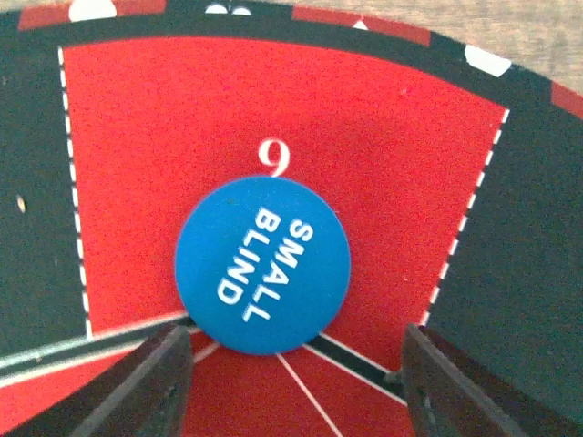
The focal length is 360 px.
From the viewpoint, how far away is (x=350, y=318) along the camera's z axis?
0.100 m

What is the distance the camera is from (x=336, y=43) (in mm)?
113

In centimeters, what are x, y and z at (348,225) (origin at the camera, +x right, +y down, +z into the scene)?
(1.7, 0.2, 10.4)

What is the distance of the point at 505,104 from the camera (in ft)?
0.365

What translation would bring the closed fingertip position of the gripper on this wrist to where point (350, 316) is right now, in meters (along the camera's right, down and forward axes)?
(0.016, -0.007, 0.005)

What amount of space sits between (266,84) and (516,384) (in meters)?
0.114

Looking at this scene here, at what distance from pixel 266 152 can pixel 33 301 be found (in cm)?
7.8

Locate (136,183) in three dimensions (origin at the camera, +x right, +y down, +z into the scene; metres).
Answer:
(-0.045, -0.010, 0.104)

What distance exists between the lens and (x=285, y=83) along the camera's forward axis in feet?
0.361

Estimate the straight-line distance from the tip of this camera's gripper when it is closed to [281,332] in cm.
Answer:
0.5

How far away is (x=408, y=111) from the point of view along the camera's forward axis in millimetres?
109

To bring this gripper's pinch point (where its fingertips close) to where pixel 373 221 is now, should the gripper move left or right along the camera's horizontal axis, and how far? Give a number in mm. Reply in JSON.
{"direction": "right", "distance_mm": 23}

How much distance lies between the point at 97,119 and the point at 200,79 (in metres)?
0.034

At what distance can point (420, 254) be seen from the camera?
0.339ft

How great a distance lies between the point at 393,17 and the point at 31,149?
0.121m

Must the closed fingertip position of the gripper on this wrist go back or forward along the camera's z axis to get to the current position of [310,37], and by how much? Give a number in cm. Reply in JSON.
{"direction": "forward", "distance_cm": 1.8}

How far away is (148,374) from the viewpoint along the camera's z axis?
73mm

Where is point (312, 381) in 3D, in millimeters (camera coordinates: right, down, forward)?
(6, 45, 97)

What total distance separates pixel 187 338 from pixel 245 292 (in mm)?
20

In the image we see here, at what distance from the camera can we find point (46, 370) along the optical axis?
96 mm

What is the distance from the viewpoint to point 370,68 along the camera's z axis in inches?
4.38

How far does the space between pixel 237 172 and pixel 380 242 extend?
0.047 m
